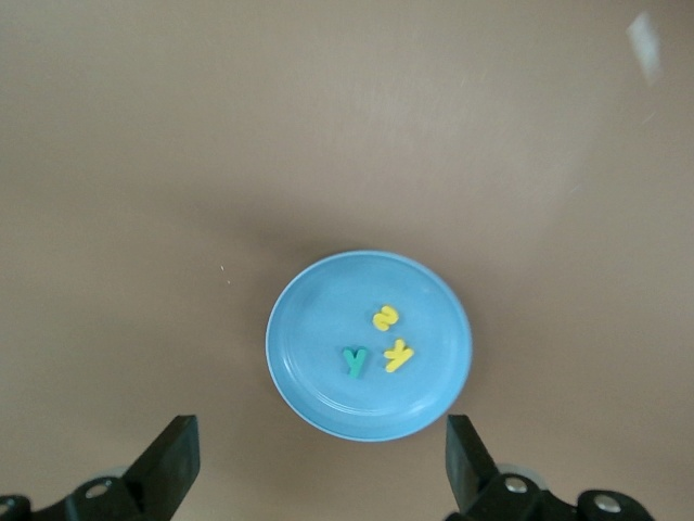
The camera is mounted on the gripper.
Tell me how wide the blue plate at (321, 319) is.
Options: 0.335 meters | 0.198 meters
0.198 meters
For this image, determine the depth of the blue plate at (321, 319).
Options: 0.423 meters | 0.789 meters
0.423 meters
